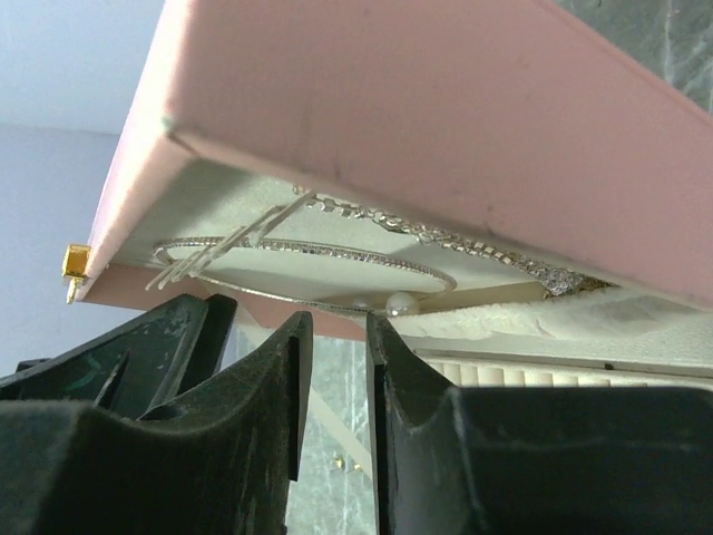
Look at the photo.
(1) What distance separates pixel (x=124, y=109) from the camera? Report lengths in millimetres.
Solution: Approx. 723 mm
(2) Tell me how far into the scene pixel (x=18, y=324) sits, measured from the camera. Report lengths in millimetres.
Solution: Approx. 677 mm
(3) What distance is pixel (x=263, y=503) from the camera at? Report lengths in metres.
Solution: Approx. 0.080 m
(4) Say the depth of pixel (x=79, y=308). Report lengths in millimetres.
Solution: Approx. 720 mm
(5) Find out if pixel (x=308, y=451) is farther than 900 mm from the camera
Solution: Nope
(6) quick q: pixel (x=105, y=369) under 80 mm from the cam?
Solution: Nope
